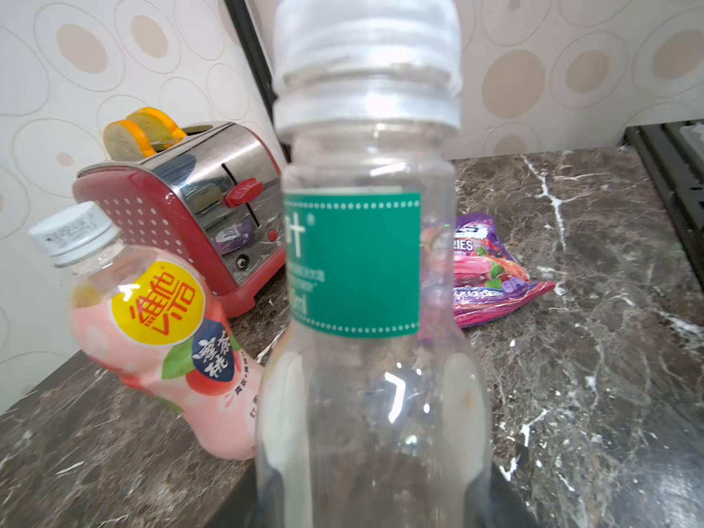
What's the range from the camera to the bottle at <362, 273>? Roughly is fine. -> 0.06 m.
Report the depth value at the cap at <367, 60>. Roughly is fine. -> 0.05 m.
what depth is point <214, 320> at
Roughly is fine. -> 0.20 m.
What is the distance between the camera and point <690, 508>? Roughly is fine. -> 0.15 m.
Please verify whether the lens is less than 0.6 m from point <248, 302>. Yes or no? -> Yes.
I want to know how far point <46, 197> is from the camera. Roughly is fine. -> 0.46 m.
